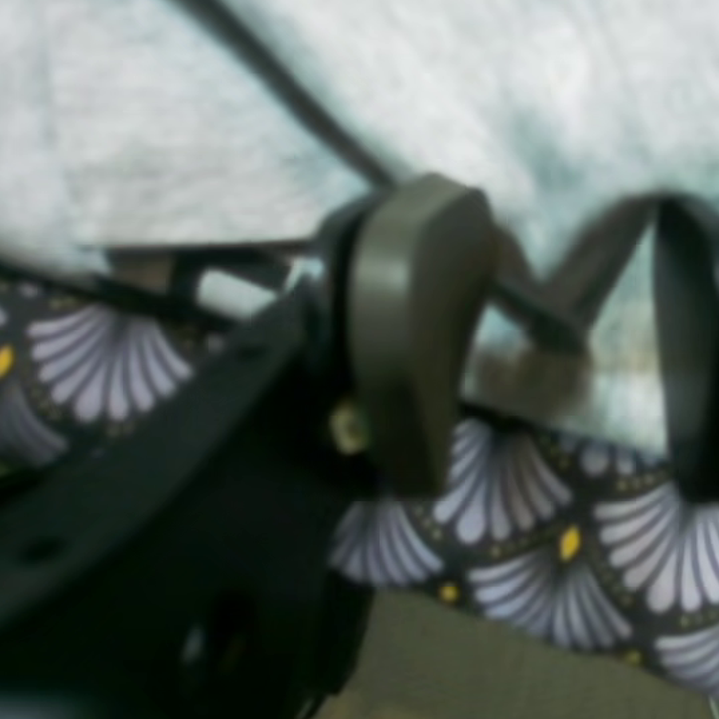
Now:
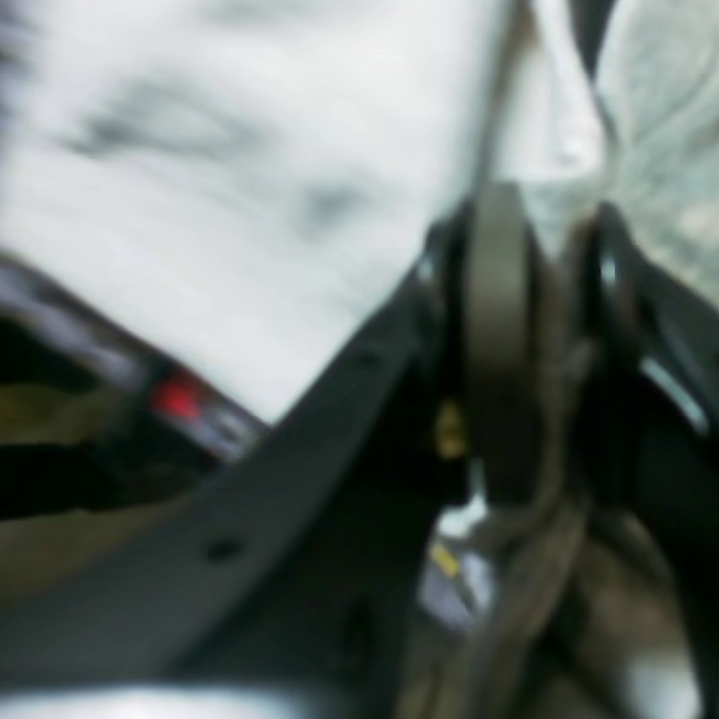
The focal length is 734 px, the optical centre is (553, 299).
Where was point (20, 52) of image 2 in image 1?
out of view
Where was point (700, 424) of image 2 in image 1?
on the gripper
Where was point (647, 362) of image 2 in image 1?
on the gripper
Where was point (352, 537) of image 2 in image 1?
on the gripper
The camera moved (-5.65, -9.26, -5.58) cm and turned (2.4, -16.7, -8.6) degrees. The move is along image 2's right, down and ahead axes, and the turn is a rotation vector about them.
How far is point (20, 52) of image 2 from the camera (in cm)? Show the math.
In image 1: out of view, so can't triangulate
Estimated depth ≈ 31.0 cm
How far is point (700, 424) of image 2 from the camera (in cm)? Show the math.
In image 1: it moves with the camera, so can't triangulate
Estimated depth ≈ 7.5 cm
